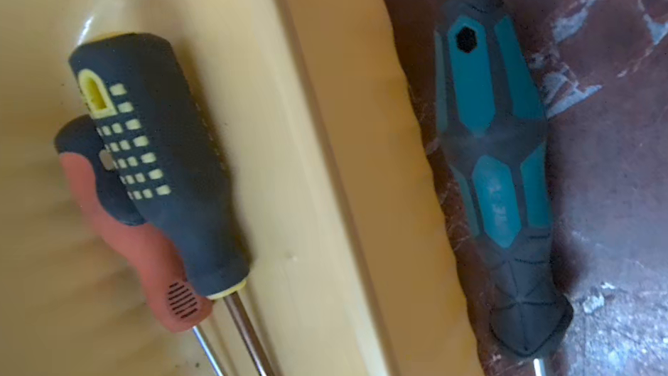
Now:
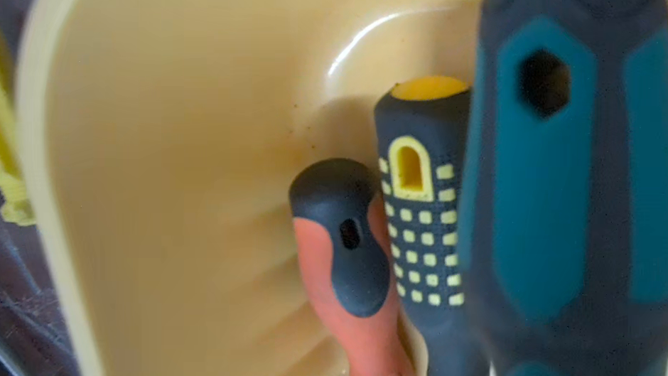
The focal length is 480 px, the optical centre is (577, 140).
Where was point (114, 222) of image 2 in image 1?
out of view
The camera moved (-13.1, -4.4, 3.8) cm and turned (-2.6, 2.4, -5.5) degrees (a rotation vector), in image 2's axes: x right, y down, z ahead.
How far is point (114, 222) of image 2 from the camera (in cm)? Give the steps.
Match in image 1: out of view, so can't triangulate
Depth by eye: about 9.7 cm
